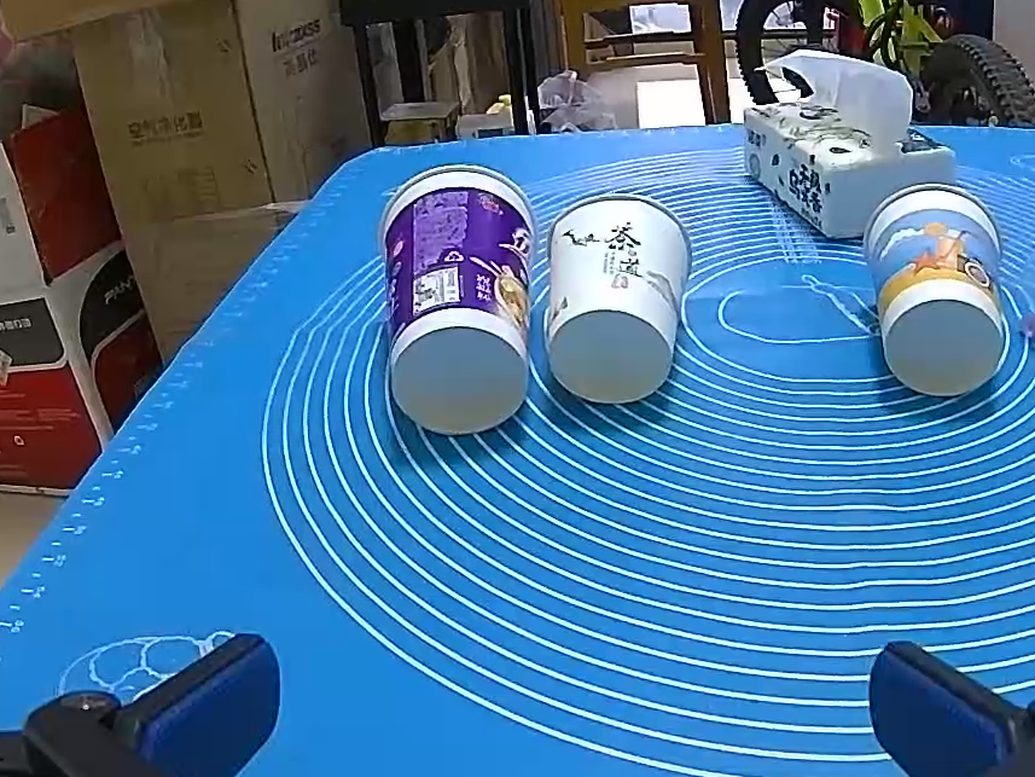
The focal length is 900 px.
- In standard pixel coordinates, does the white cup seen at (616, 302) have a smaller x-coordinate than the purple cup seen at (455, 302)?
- No.
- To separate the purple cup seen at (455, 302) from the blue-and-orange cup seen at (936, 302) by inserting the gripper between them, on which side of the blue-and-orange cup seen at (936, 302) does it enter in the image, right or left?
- Left.
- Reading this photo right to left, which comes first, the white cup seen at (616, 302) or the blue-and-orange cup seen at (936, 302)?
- The blue-and-orange cup.
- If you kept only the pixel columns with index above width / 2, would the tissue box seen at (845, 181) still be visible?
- Yes.
